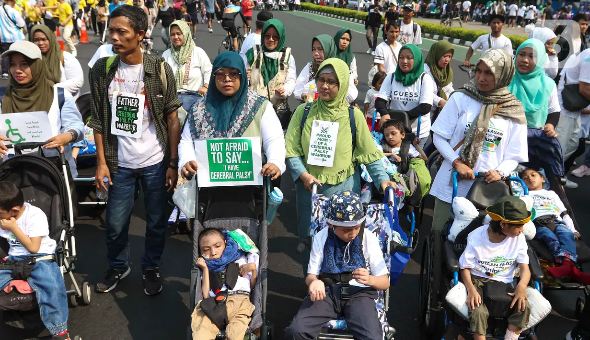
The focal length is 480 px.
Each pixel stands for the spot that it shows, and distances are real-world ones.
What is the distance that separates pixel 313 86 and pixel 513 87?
7.47ft

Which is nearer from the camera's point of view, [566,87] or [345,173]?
[345,173]

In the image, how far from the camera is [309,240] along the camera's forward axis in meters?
3.35

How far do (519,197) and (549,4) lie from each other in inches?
1168

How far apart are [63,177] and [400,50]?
3861 millimetres

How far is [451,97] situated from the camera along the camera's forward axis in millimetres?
3834

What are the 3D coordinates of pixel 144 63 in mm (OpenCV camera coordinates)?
(-1165, -823, 3678)

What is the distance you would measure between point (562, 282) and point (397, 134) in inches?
80.3

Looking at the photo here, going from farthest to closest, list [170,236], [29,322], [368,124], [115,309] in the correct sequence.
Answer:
[368,124]
[170,236]
[115,309]
[29,322]

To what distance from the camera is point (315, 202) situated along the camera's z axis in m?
3.54

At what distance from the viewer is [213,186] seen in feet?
11.2

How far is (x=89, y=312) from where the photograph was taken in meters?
3.99

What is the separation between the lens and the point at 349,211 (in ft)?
9.89

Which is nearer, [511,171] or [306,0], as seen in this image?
[511,171]

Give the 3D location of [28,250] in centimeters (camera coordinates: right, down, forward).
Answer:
(-192, 58, 343)

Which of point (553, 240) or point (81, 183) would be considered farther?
point (81, 183)

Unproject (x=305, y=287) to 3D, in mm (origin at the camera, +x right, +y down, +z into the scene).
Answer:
(95, 1101, 4477)

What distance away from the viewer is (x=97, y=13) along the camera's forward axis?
18156mm

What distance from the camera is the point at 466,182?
3.77 metres

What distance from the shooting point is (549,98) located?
484cm

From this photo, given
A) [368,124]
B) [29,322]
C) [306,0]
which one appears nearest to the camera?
[29,322]

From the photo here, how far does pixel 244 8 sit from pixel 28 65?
13.1 metres

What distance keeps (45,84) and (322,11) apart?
42.4 meters
